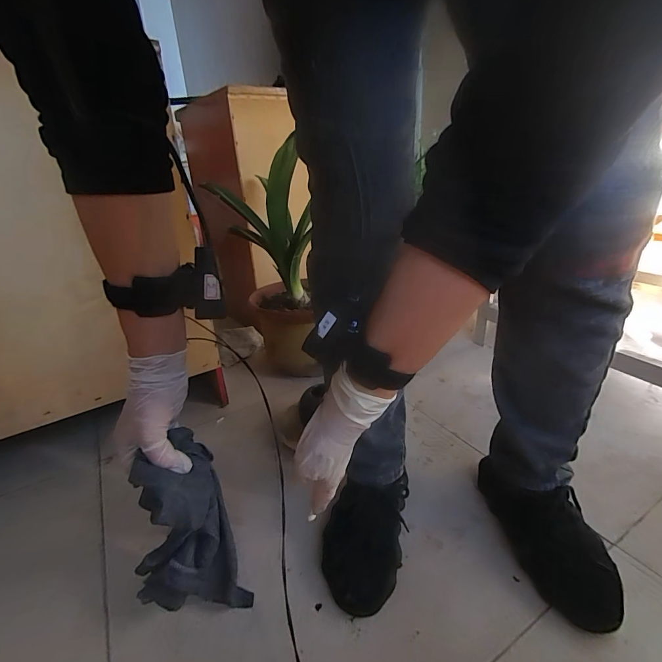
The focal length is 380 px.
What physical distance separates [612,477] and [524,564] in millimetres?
257

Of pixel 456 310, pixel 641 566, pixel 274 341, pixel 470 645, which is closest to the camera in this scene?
pixel 456 310

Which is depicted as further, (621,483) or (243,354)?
(243,354)

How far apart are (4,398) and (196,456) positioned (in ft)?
1.539

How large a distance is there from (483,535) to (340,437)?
320 mm

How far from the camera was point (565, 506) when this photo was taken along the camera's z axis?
46.7 cm

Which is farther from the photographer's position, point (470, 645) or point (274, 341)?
point (274, 341)

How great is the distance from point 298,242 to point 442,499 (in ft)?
1.978

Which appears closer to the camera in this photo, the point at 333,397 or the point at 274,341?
the point at 333,397

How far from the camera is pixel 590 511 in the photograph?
1.788 feet

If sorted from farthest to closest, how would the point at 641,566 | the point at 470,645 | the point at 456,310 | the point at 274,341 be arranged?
the point at 274,341 → the point at 641,566 → the point at 470,645 → the point at 456,310

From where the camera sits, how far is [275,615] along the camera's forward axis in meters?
0.439

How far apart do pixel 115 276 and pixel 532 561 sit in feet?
1.869

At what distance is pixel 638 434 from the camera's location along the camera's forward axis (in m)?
0.696

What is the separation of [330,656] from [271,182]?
0.710m

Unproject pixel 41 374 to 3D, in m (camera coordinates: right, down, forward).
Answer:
(-0.497, 0.073, 0.634)

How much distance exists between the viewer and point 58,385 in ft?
2.121

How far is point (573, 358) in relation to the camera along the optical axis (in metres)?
0.374

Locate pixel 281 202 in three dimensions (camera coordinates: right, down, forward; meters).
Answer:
(-0.101, -0.261, 0.766)

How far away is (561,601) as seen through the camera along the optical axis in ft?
1.411

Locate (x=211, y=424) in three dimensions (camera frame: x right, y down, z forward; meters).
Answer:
(-0.251, 0.196, 0.782)

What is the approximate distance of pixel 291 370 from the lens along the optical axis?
890 millimetres

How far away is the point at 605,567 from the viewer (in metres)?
0.440
